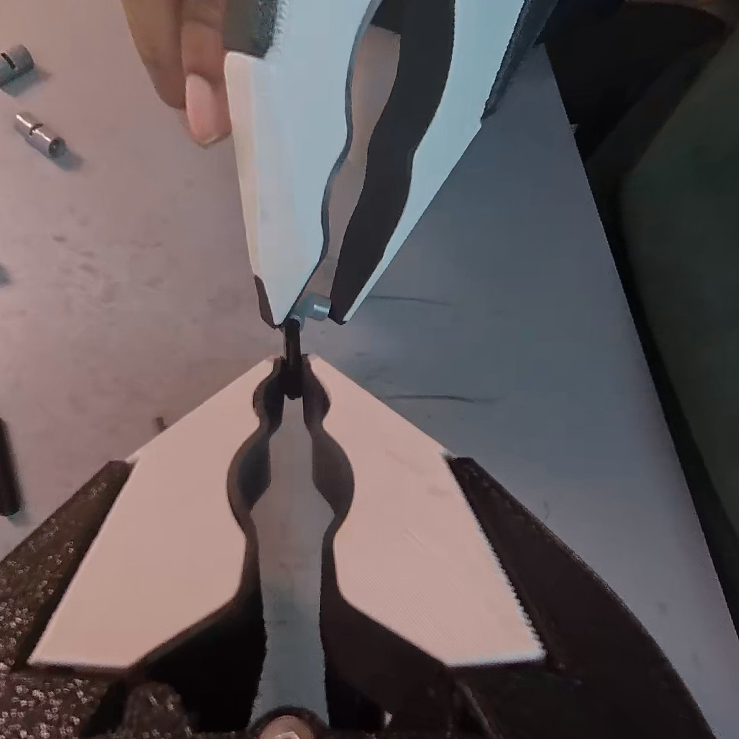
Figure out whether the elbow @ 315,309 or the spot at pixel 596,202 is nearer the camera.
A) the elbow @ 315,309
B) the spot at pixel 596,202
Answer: A) the elbow @ 315,309
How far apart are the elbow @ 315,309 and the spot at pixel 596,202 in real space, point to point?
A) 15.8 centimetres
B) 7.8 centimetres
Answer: A) 15.8 centimetres
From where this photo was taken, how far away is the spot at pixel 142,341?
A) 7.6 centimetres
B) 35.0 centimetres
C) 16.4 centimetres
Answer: C) 16.4 centimetres
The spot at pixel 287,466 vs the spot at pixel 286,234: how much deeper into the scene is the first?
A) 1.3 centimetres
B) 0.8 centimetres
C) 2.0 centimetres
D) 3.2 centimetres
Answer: D) 3.2 centimetres
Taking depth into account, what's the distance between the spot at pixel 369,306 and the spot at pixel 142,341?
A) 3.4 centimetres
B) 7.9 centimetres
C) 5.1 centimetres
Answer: B) 7.9 centimetres
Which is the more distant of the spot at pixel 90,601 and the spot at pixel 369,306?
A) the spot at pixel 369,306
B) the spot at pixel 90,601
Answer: A) the spot at pixel 369,306
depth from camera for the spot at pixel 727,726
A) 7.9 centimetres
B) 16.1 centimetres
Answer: B) 16.1 centimetres
